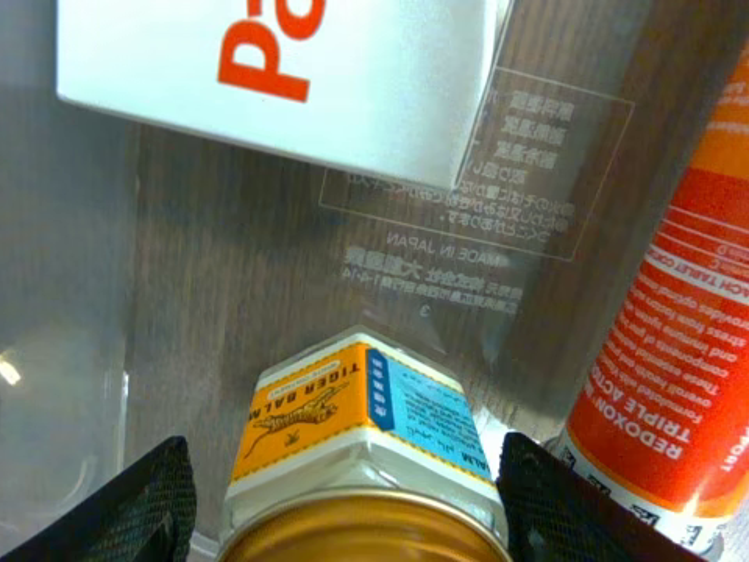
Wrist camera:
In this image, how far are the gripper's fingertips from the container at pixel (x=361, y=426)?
1 inch, roughly.
